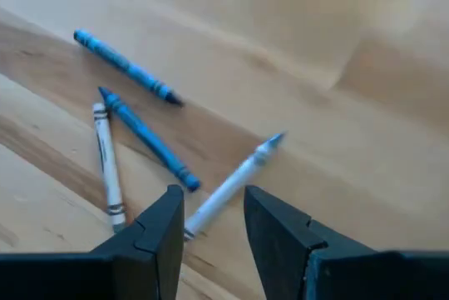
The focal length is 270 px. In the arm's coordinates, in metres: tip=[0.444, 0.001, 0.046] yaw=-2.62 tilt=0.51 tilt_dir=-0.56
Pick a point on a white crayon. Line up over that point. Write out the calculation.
White crayon: pixel (212, 207)
Where the gripper would land: (232, 188)
Error right in the picture ≈ -0.012 m
Error up in the picture ≈ -0.011 m
Picture right, in the arm's axes = (cos(yaw), sin(yaw)) = (cos(-2.62), sin(-2.62)) = (-0.867, -0.498)
Picture up, in the arm's axes = (-sin(yaw), cos(yaw)) = (0.498, -0.867)
Move = error right · picture right + error up · picture up = -0.012 · (-0.867, -0.498) + (-0.011) · (0.498, -0.867) = (0.005, 0.016) m
Target = tip + move = (0.444, 0.001) + (0.005, 0.016) = (0.449, 0.017) m
Distance to move = √(0.005² + 0.016²) = 0.017 m
Lined up before moving (within 0.02 m)? 0.017 < 0.02, so yes
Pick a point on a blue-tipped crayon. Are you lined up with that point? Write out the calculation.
Blue-tipped crayon: pixel (114, 103)
Where the gripper would land: (232, 188)
Error right in the picture ≈ -0.074 m
Error up in the picture ≈ 0.053 m
Picture right, in the arm's axes = (cos(yaw), sin(yaw)) = (cos(-2.62), sin(-2.62)) = (-0.867, -0.498)
Picture up, in the arm's axes = (-sin(yaw), cos(yaw)) = (0.498, -0.867)
Move = error right · picture right + error up · picture up = -0.074 · (-0.867, -0.498) + 0.053 · (0.498, -0.867) = (0.091, -0.009) m
Target = tip + move = (0.444, 0.001) + (0.091, -0.009) = (0.535, -0.008) m
Distance to move = √(0.091² + (-0.009)²) = 0.091 m
Lined up (within 0.02 m)? 0.091 ≥ 0.02, so no
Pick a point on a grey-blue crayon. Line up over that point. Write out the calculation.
Grey-blue crayon: pixel (84, 37)
Where the gripper would land: (232, 188)
Error right in the picture ≈ -0.097 m
Error up in the picture ≈ 0.100 m
Picture right, in the arm's axes = (cos(yaw), sin(yaw)) = (cos(-2.62), sin(-2.62)) = (-0.867, -0.498)
Picture up, in the arm's axes = (-sin(yaw), cos(yaw)) = (0.498, -0.867)
Move = error right · picture right + error up · picture up = -0.097 · (-0.867, -0.498) + 0.100 · (0.498, -0.867) = (0.134, -0.038) m
Target = tip + move = (0.444, 0.001) + (0.134, -0.038) = (0.578, -0.037) m
Distance to move = √(0.134² + (-0.038)²) = 0.139 m
Lined up before moving (within 0.02 m)? 0.139 ≥ 0.02, so no
